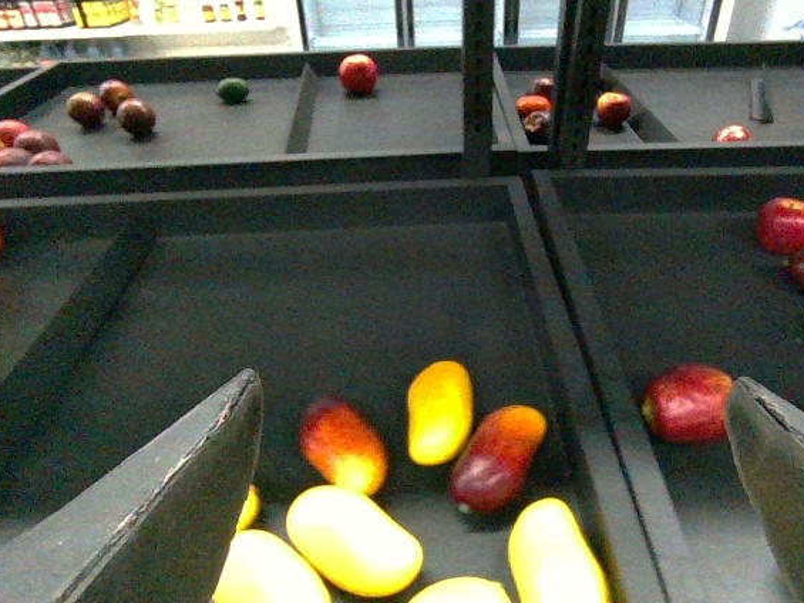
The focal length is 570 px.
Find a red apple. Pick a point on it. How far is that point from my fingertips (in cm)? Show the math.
Where the fingertips would meet: pixel (491, 395), depth ≈ 10.0 cm
Red apple: pixel (786, 229), depth ≈ 82.0 cm
Ahead = object depth − fingertip depth = 82.0 − 10.0 = 72.0 cm
Right of the fingertips ≈ 48.6 cm
Down from the fingertips ≈ -7.9 cm
Total distance = √(ahead² + right² + down²) = √(72.0² + 48.6² + (-7.9)²) = 87.2 cm
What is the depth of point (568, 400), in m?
0.530
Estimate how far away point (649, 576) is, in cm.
38.9
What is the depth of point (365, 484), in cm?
49.0
